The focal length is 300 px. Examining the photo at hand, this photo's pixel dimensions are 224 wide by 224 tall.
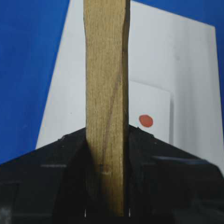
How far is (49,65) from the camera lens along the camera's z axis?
0.351m

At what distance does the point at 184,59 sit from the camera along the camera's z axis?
0.413 meters

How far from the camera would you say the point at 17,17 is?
1.209 feet

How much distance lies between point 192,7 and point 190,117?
18.6cm

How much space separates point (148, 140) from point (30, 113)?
0.773 feet

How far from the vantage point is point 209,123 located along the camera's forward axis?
1.252 ft

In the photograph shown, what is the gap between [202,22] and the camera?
0.455 meters

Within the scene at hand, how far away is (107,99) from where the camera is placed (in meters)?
0.121

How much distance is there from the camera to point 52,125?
32.5 centimetres

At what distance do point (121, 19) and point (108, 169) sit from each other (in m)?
0.060

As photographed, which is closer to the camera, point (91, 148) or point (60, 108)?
point (91, 148)

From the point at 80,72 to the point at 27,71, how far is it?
6.0 cm

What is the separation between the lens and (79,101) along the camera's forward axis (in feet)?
1.121

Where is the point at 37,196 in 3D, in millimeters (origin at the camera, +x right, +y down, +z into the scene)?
(-17, 19, 68)

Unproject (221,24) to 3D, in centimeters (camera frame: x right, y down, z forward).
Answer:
(16.7, -13.4, 46.3)

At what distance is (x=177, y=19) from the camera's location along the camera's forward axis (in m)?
0.442

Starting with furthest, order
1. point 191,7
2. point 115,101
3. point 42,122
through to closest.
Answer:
1. point 191,7
2. point 42,122
3. point 115,101

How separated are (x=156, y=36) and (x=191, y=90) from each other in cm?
9.0

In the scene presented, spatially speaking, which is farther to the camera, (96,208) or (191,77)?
(191,77)

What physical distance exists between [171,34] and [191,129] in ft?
0.463

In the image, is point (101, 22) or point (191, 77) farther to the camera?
point (191, 77)

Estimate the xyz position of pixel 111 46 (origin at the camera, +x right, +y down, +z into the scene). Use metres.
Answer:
(0.000, -0.026, 0.122)

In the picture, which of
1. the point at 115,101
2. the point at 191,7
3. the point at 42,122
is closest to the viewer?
the point at 115,101
